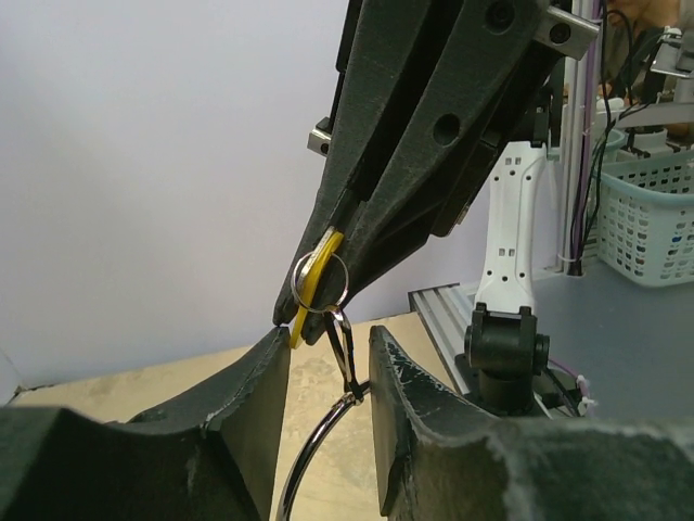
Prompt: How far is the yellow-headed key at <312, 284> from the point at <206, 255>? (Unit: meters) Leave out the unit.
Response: 0.63

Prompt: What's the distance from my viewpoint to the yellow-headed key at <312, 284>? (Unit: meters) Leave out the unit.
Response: 0.13

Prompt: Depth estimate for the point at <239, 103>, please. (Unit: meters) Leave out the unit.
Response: 0.61

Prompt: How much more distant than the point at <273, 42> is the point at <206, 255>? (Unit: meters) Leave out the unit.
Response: 0.13

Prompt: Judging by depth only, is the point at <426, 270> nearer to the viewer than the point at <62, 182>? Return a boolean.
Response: False

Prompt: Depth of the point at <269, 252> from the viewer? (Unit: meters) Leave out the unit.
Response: 0.72

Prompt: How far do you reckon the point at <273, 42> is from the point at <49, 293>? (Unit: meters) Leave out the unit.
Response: 0.55

